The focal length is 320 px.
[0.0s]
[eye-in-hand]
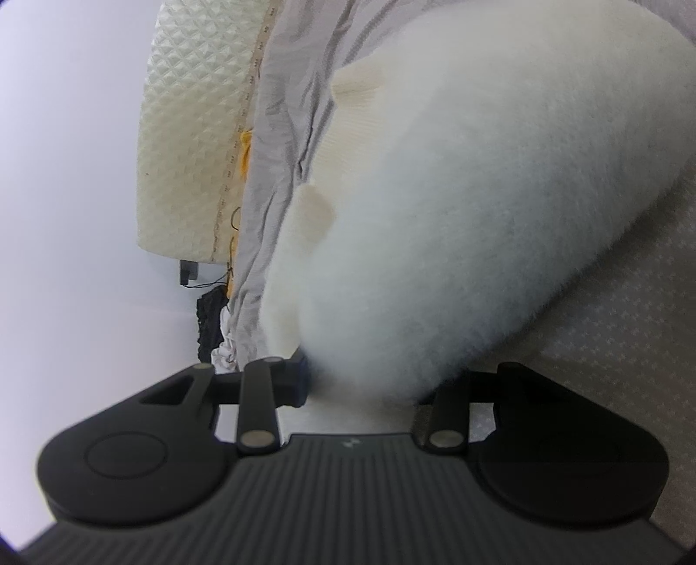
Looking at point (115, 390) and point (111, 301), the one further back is point (111, 301).
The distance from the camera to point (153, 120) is 33.1 inches.
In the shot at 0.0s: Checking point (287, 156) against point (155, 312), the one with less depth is point (287, 156).
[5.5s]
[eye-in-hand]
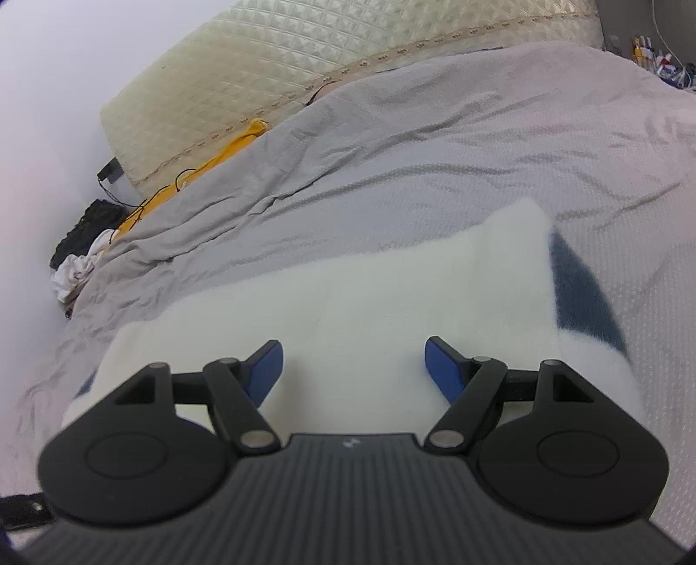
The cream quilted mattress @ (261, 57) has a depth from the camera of 30.5 inches.
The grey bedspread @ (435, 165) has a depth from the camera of 17.0 inches.
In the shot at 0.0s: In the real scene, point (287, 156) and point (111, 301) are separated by 54.6 inches, point to point.
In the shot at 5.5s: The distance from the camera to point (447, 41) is 28.6 inches.
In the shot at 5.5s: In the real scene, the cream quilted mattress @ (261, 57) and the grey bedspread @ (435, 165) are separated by 27.8 inches, point to point.
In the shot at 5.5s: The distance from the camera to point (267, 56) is 30.5 inches.
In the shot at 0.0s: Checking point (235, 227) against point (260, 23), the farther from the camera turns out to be point (235, 227).
